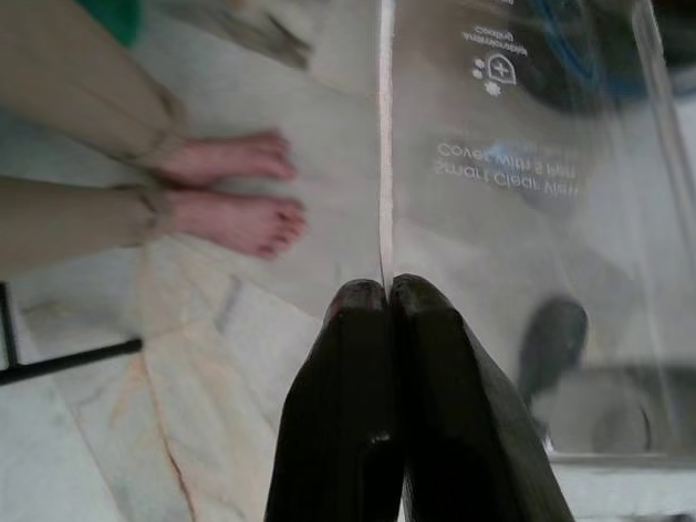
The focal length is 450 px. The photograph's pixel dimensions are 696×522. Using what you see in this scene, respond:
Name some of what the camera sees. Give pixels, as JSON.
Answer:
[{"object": "clear plastic sheet", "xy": [527, 184]}]

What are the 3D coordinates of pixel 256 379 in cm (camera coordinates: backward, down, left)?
(-70.1, 18.5, 14.3)

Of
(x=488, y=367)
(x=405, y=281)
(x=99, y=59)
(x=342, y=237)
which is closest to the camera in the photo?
(x=488, y=367)

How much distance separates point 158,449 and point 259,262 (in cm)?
35.8

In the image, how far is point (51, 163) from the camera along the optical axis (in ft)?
2.685

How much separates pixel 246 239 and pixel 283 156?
140mm

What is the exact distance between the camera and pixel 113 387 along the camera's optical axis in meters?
0.761

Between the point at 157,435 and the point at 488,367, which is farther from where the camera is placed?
the point at 157,435

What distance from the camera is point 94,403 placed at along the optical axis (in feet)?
2.529

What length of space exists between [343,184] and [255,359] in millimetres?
305

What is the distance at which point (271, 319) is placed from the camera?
69.6cm

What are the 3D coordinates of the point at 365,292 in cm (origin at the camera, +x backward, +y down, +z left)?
(-8.4, 0.6, -0.3)

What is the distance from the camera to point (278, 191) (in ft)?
2.295

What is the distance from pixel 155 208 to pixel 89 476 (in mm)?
516

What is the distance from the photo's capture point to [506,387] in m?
0.063

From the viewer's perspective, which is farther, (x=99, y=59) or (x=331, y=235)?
(x=331, y=235)

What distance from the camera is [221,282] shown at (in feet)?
2.348

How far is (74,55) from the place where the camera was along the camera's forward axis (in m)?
0.410
